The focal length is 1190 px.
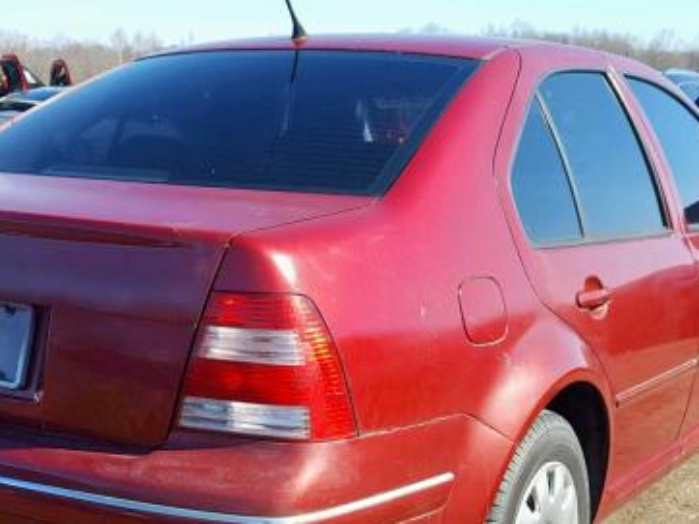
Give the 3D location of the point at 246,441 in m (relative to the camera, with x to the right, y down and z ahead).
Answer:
(-0.20, 0.34, 2.26)

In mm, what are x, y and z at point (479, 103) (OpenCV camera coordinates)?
(324, -395, 3034)

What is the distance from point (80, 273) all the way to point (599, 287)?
1.47 meters

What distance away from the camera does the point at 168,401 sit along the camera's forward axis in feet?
7.54

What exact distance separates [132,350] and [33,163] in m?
0.98

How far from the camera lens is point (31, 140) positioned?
10.7 ft

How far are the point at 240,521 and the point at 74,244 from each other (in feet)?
2.17

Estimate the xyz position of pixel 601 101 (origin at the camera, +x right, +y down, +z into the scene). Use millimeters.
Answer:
(772, -493, 3771)

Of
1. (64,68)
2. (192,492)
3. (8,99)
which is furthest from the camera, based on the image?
(64,68)

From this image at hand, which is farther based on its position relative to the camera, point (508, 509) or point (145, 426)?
point (508, 509)

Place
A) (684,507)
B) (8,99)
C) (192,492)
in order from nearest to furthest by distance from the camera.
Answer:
(192,492) < (684,507) < (8,99)

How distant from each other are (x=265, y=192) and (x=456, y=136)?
506 millimetres

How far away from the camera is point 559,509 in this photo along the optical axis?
10.2 feet

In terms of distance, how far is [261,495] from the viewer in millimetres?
2198

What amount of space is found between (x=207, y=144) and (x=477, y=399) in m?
0.96

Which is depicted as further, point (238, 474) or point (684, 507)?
point (684, 507)

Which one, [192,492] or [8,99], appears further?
[8,99]

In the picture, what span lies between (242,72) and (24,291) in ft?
3.92

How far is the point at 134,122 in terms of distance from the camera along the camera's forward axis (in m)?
3.22

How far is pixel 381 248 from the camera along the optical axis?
2.49 meters

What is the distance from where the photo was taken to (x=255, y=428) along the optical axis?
2.26 meters

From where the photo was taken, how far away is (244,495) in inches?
86.6

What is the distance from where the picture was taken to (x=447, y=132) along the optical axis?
288 cm
